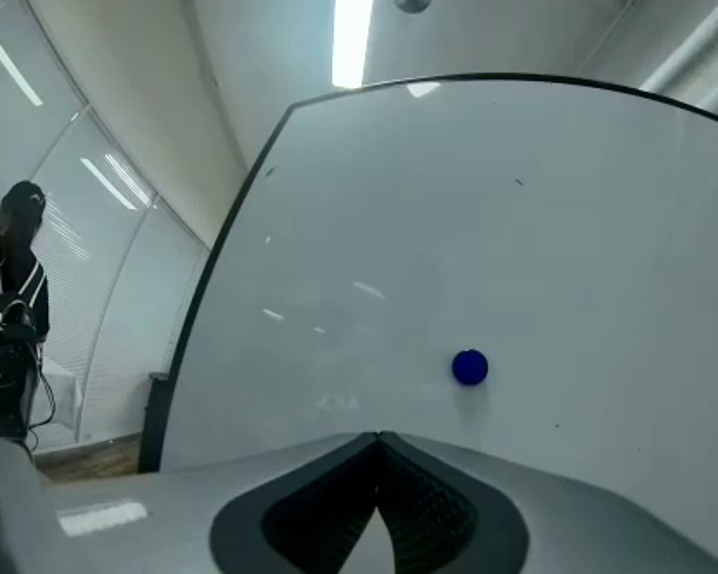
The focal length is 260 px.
> What's the z-distance of point (173, 251) from the camera? Roughly is fine.
That's 265cm.
> the depth at the blue magnet at (469, 370)? Roughly is fine.
20cm.
> checking depth order, point (205, 255) or point (279, 372) nearer the camera?
Point (279, 372).
> How far off is point (262, 95) from whoever took this picture? Roughly is fine.
223cm.
> What's the z-distance of point (511, 286) from the camera? Roughly is fine.
22cm, roughly.
